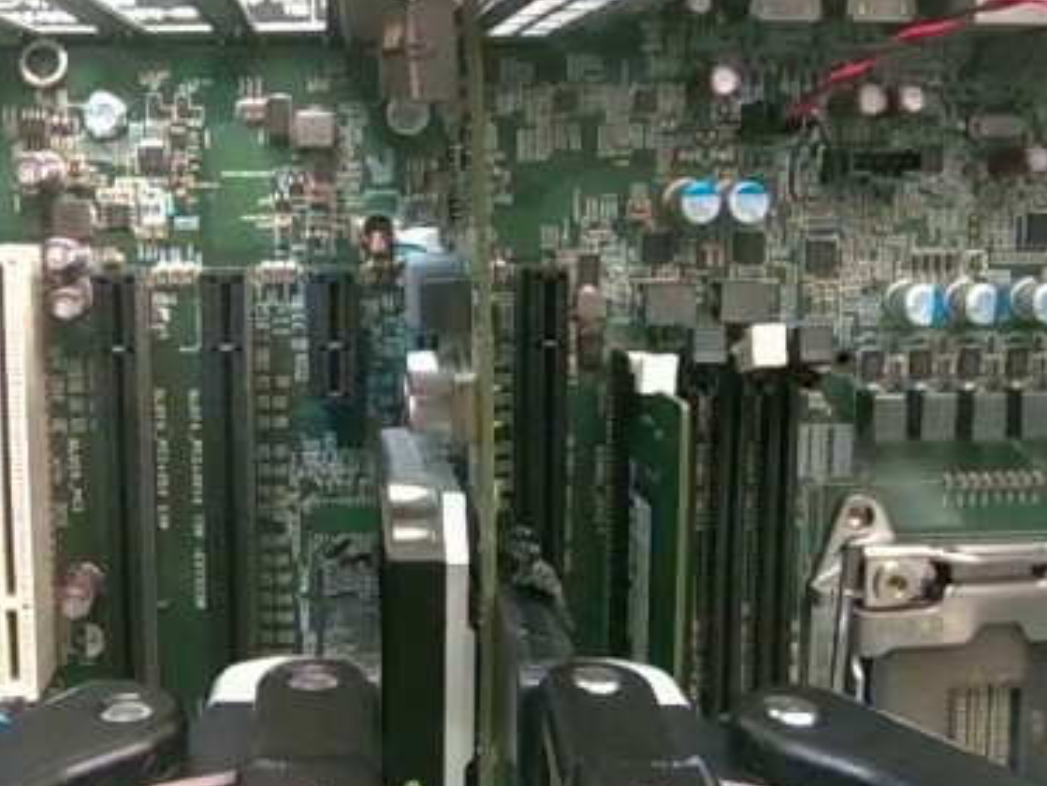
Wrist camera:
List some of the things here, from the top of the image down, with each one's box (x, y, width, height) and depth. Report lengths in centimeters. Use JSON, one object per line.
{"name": "blue silver capacitor", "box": [724, 180, 48, 47], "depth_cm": 21.1}
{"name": "blue silver capacitor", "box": [662, 180, 62, 47], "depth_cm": 21.2}
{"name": "black PCIe slot", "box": [514, 267, 56, 297], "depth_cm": 21.3}
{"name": "black PCIe slot", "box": [306, 269, 59, 135], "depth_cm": 20.9}
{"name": "black PCIe slot", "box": [199, 272, 59, 396], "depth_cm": 21.9}
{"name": "black PCIe slot", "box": [95, 272, 65, 410], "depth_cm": 21.4}
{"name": "black PCIe slot", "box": [688, 368, 109, 345], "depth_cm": 22.2}

